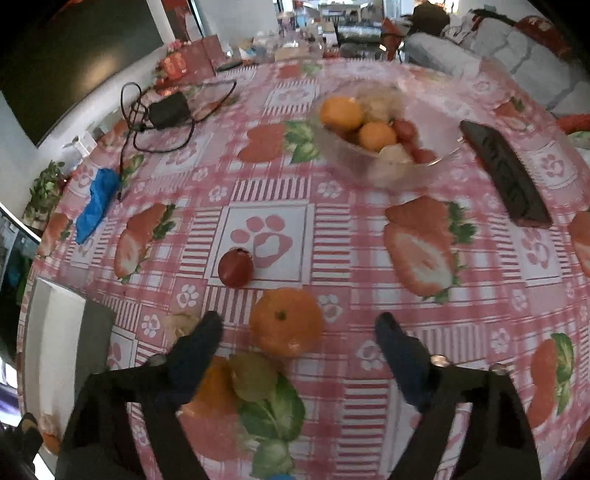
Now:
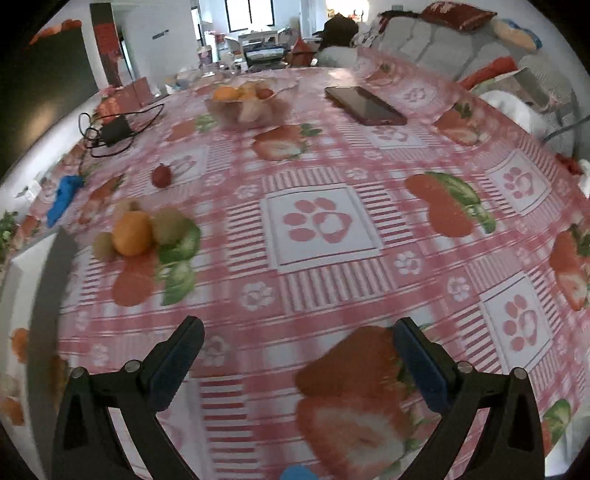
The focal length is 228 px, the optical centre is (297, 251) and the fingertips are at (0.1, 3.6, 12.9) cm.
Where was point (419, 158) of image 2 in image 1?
[553, 308]
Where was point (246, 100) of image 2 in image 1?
[386, 154]
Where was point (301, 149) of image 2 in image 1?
[452, 274]
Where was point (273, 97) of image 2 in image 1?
[433, 164]
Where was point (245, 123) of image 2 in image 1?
[375, 184]
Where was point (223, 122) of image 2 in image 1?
[336, 167]
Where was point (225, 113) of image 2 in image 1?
[344, 156]
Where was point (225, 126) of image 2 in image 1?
[339, 171]
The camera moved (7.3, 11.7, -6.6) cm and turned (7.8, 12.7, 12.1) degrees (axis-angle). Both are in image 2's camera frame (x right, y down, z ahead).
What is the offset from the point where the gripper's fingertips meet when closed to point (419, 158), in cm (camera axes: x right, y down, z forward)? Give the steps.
Match in image 1: (553, 308)
Lens distortion: too large to triangulate
Estimated depth ≈ 20.2 cm
Right of the camera ≈ 13.0 cm
Down from the camera ≈ -9.9 cm
Offset = (right, down, depth) − fingertips = (13.0, -9.9, 20.2) − (0.1, 3.6, 12.9) = (12.9, -13.5, 7.3) cm
Is that point where the fingertips would close? no
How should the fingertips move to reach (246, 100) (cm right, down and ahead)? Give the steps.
Match in image 1: (386, 154)
Lens distortion: too large to triangulate
Estimated depth ≈ 21.3 cm
Right of the camera ≈ -5.8 cm
Down from the camera ≈ -17.1 cm
Offset = (right, down, depth) − fingertips = (-5.8, -17.1, 21.3) − (0.1, 3.6, 12.9) = (-5.9, -20.7, 8.4) cm
Is that point where the fingertips would close? no
